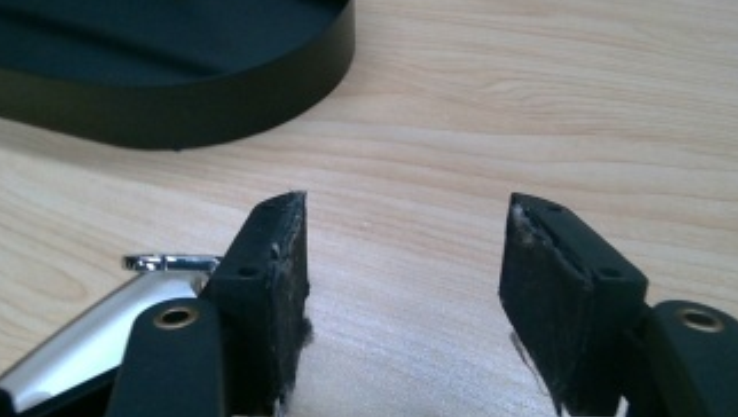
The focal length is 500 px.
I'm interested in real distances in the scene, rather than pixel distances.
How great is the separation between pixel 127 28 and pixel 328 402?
0.22 meters

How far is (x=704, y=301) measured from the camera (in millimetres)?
150

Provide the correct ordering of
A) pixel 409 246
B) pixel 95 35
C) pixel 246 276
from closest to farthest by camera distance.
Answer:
pixel 246 276 → pixel 409 246 → pixel 95 35

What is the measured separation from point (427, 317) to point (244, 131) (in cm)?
10.5

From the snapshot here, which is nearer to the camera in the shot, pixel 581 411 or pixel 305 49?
pixel 581 411

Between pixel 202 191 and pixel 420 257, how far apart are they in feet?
0.27

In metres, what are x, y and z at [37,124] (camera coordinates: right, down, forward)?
(-0.137, -0.035, 0.204)

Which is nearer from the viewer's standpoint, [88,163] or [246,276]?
[246,276]

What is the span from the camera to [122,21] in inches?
10.27

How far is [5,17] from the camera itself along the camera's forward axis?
0.871 feet

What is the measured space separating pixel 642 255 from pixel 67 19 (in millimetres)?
294

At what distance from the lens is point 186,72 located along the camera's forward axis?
9.04 inches

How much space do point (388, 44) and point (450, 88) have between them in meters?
0.05

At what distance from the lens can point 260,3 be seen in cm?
27.2

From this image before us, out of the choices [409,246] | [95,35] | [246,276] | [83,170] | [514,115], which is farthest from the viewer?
[95,35]

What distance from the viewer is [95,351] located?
10.6 cm

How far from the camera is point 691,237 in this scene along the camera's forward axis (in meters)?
0.17

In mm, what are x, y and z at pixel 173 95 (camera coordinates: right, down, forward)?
(-70, -41, 178)

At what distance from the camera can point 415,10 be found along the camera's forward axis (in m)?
0.27

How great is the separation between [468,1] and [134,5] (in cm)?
18.5

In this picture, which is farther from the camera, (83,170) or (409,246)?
(83,170)

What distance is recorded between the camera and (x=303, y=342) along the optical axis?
0.467 ft

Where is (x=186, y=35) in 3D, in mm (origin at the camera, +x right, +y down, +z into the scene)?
(-92, -87, 251)
